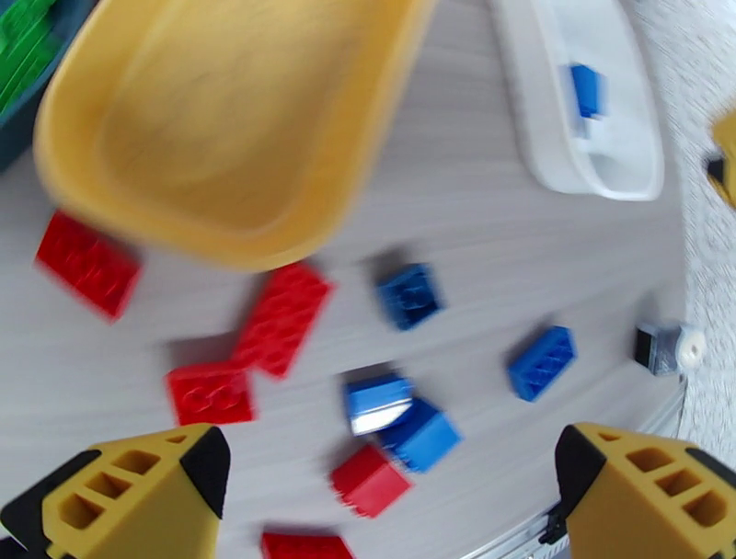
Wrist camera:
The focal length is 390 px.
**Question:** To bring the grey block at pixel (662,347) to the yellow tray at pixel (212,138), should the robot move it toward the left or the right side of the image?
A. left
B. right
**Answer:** A. left

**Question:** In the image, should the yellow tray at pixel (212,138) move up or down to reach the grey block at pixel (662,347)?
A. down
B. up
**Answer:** A. down

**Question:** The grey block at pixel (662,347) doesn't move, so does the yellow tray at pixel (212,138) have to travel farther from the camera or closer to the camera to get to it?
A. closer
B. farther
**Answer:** B. farther

